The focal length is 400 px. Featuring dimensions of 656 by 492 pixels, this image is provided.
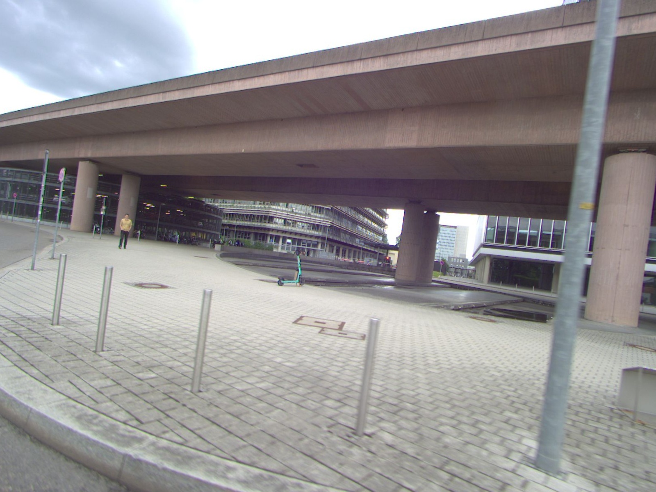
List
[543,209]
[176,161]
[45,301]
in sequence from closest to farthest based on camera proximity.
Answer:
[45,301], [543,209], [176,161]

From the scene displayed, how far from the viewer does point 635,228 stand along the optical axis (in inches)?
671

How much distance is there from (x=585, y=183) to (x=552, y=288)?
68.5 meters

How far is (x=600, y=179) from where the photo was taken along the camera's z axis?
3011 millimetres

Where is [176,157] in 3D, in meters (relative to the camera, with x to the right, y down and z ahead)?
(-13.32, -7.50, 36.23)

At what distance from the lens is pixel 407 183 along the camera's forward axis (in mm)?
39388

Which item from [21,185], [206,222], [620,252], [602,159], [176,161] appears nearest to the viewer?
[602,159]

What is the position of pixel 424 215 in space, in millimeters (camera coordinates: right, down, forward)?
(9385, -2886, 39333)

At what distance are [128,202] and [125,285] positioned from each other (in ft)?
144

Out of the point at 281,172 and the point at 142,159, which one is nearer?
the point at 281,172

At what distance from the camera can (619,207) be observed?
17.4m

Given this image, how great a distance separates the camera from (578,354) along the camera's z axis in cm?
292

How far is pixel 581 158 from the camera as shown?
3.05 m

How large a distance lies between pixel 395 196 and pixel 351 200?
703 cm

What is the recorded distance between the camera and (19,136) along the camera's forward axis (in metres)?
51.2

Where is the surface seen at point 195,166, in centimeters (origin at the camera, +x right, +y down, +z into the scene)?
(-1261, -727, 3928)

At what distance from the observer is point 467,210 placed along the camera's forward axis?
133 ft

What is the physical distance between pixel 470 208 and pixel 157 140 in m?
29.8

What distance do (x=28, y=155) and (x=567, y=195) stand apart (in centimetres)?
6231

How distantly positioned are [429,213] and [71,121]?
1452 inches

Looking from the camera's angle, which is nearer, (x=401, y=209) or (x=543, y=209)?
(x=543, y=209)

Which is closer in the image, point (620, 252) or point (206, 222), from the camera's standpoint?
point (620, 252)

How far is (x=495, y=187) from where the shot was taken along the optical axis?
34.8 meters
